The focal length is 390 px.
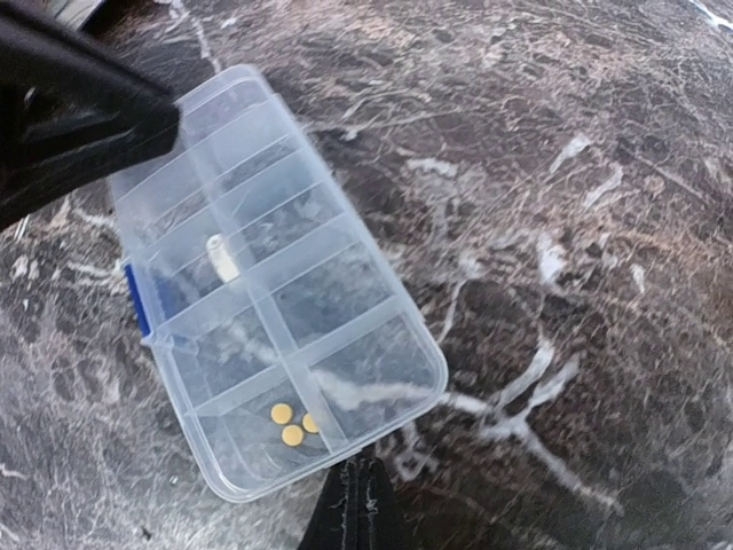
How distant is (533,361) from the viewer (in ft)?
0.324

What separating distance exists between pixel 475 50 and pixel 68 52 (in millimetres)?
142

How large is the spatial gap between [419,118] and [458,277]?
58 millimetres

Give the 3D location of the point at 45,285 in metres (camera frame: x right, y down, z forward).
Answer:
(-0.137, 0.004, 0.136)

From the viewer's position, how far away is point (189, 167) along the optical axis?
5.12 inches

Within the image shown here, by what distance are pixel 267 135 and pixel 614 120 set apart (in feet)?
0.417

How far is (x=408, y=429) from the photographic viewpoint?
0.099 m

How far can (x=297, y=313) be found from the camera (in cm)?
10.9

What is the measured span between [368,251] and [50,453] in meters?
0.147

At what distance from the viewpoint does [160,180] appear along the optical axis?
0.130 metres

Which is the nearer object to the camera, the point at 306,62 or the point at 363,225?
the point at 363,225

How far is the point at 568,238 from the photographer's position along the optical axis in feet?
0.350

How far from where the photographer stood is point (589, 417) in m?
0.091

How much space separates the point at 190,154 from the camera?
13.3 cm

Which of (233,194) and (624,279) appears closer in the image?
(624,279)

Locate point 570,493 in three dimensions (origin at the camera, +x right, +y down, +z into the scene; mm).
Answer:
(59, 60, 86)

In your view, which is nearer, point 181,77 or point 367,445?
point 367,445

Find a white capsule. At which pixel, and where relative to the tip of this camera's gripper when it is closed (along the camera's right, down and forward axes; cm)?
(220, 256), offset (-4.2, -5.8, 2.2)
